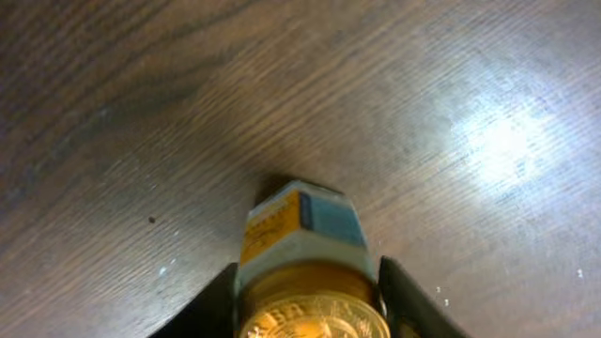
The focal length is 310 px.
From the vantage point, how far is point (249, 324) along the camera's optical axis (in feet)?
0.233

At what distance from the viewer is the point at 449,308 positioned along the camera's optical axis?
0.143 metres

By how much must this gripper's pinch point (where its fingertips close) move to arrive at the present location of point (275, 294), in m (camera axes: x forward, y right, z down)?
(-0.023, -0.005, -0.005)

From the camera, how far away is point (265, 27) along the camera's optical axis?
8.9 cm

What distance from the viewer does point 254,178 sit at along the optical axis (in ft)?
0.363

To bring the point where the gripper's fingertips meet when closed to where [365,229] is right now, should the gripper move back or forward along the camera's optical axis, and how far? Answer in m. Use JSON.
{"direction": "forward", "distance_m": 0.027}

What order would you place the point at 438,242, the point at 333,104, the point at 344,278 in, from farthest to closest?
the point at 438,242 → the point at 333,104 → the point at 344,278

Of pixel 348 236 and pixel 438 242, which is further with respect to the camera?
pixel 438 242

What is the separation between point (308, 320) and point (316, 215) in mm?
33

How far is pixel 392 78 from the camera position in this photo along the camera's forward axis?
0.096 m

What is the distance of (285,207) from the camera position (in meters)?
0.101

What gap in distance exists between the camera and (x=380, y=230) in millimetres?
122

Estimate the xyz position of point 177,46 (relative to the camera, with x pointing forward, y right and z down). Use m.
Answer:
(0.091, -0.036, -0.037)

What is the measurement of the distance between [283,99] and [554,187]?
0.356ft

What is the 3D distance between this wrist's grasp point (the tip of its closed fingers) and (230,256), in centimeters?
4.2

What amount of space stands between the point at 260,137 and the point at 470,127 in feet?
0.236

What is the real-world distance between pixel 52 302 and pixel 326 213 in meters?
0.133

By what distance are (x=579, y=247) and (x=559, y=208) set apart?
2.6 cm

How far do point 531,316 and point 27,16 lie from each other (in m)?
0.232

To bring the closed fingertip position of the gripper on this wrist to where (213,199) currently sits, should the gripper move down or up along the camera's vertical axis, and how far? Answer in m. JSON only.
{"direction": "up", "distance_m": 0.023}

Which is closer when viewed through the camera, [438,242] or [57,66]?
[57,66]

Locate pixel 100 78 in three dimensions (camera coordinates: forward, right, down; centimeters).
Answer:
(9.4, -6.2, -2.8)

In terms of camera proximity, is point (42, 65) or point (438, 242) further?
point (438, 242)

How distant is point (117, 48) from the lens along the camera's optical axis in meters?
0.091

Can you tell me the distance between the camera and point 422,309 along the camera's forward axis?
0.066 metres

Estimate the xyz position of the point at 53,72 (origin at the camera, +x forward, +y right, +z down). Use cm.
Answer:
(9.3, -7.5, -3.0)

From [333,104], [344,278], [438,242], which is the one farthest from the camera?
[438,242]
